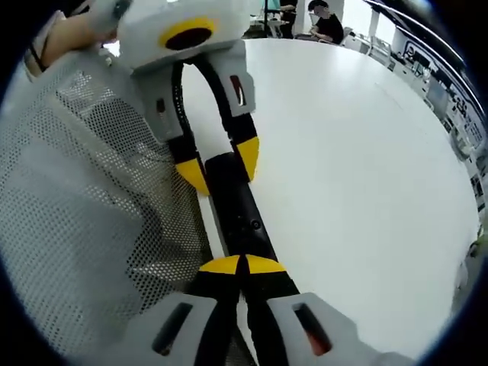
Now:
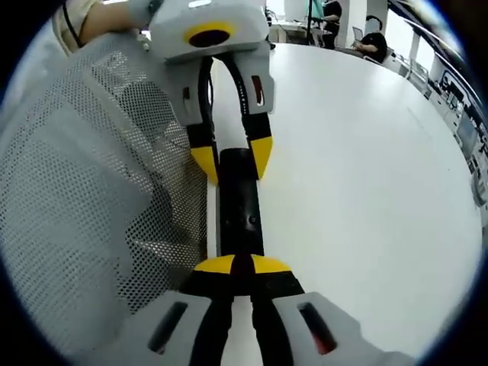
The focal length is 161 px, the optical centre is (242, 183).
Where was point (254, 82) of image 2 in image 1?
[233, 83]
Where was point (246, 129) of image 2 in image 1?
[229, 133]
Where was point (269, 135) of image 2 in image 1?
[255, 135]
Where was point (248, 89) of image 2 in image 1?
[228, 91]
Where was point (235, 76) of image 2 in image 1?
[210, 79]
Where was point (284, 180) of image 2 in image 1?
[273, 177]
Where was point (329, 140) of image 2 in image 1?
[307, 129]
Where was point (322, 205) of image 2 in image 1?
[315, 193]
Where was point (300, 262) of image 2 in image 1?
[308, 253]
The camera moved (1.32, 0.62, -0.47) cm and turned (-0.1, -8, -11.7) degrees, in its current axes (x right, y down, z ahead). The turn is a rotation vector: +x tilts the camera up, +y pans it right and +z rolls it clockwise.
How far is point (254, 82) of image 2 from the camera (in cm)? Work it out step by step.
Match in image 1: (233, 83)
Lens distortion: too large to triangulate
Estimated depth ≈ 11.2 cm
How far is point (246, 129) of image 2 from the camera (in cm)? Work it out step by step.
Match in image 1: (229, 133)
Lens distortion: small
With the camera's turn undone = (229, 133) rotated by (0.1, 8, 11.7) degrees = (262, 133)
Disparity in x = 262 - 246 = 16 px
Pixels from centre = 262 - 242 = 20 px
Depth = (focal length × move right - pixels from centre × move ahead) / disparity = (161 × 1.32 - 20 × (-0.47)) / 16 = (212.52 - (-9.4)) / 16 = 221.92 / 16 = 13.9 cm
